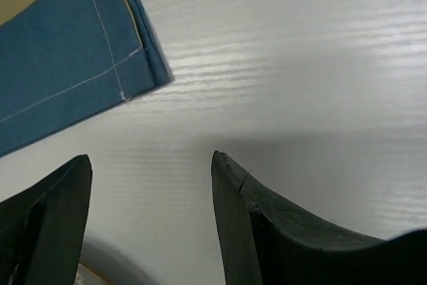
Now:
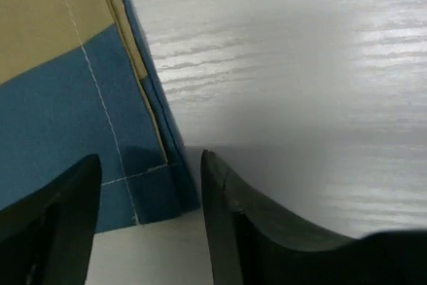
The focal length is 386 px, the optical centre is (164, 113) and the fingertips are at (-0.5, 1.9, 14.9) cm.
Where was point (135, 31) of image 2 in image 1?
out of view
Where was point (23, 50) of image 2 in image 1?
out of view
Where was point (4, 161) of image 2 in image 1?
[27, 70]
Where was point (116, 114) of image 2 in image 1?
[106, 18]
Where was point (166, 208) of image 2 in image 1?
[144, 82]
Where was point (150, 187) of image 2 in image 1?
[131, 68]
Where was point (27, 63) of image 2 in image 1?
out of view
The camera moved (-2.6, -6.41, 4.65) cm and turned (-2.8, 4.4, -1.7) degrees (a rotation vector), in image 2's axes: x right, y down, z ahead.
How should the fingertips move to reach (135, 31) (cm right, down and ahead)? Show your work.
In image 1: out of view, so can't triangulate
Estimated depth: about 15.2 cm
Right of the camera = (x - centre x) * depth / focal length = (135 - 164) * 15.2 / 386 = -1.1 cm
Down from the camera = (y - centre y) * depth / focal length = (31 - 113) * 15.2 / 386 = -3.2 cm
Offset = (right, down, depth) - fingertips = (-1.1, -3.2, 15.2) - (-0.5, 1.9, 14.9) = (-0.6, -5.1, 0.3) cm
Would the fingertips close on that exact spot? no
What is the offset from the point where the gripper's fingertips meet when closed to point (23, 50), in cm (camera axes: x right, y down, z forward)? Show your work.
In image 1: out of view, so can't triangulate
Estimated depth: about 16.9 cm
Right of the camera = (x - centre x) * depth / focal length = (23 - 164) * 16.9 / 386 = -6.2 cm
Down from the camera = (y - centre y) * depth / focal length = (50 - 113) * 16.9 / 386 = -2.8 cm
Offset = (right, down, depth) - fingertips = (-6.2, -2.8, 16.9) - (-0.5, 1.9, 14.9) = (-5.7, -4.7, 2.0) cm
Would the fingertips close on that exact spot? no
